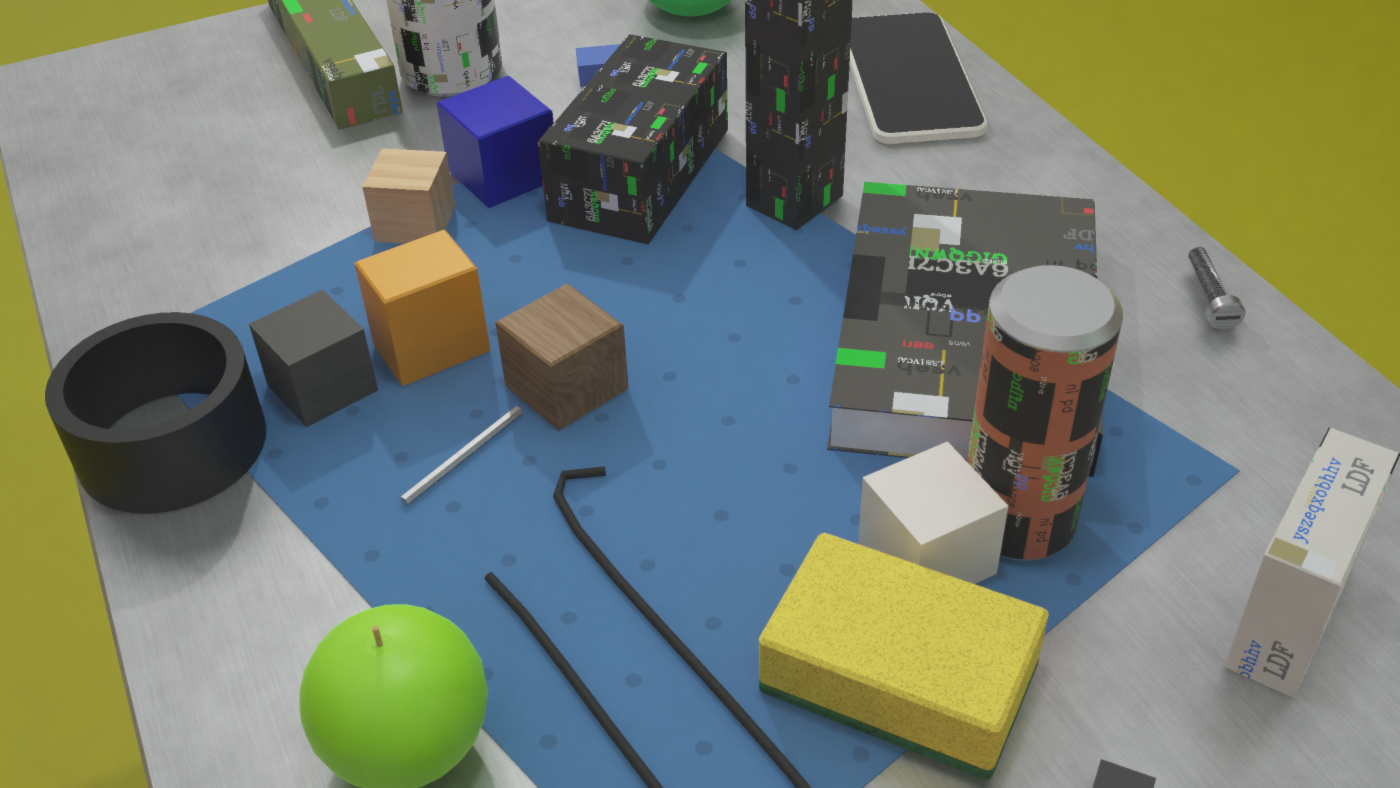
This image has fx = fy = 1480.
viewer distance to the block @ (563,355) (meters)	0.72
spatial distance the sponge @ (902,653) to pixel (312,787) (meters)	0.24
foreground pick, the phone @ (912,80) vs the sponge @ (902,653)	sponge
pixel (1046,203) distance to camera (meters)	0.82
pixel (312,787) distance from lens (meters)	0.60
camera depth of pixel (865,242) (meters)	0.80
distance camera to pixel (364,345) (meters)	0.75
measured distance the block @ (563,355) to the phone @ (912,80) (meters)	0.37
